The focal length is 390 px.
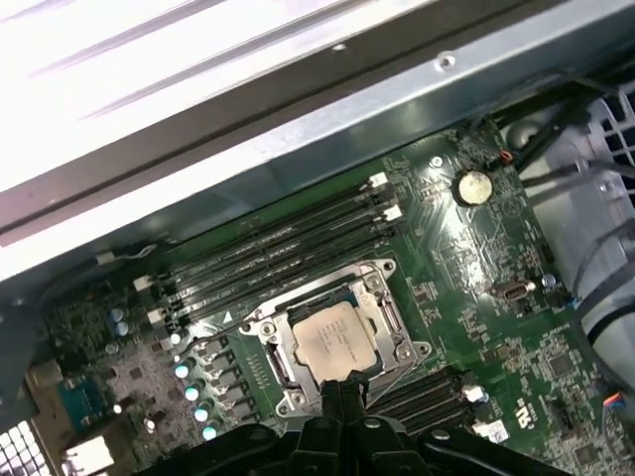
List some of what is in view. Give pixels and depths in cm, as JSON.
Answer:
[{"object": "socket", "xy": [391, 332], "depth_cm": 23.7}]

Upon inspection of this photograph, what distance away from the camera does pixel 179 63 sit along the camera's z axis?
0.258 m

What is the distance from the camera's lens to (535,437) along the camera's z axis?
24.4cm

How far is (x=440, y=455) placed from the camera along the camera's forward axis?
102 mm

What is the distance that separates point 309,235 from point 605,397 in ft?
0.693

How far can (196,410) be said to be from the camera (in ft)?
0.772

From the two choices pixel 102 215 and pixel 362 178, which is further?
pixel 362 178

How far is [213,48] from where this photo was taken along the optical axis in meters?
0.258

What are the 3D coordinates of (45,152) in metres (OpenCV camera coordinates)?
(-0.180, -0.061, 0.258)

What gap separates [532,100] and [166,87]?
242mm

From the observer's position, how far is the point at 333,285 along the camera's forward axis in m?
0.239

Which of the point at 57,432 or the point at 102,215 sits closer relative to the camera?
the point at 102,215

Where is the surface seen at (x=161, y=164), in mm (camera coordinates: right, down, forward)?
(-36, -18, 90)

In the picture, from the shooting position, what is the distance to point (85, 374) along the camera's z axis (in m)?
0.242

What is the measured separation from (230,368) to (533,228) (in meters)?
0.207

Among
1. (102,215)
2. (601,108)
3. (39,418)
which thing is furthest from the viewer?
(601,108)

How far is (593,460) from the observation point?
0.244 metres

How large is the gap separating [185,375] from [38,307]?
87 mm
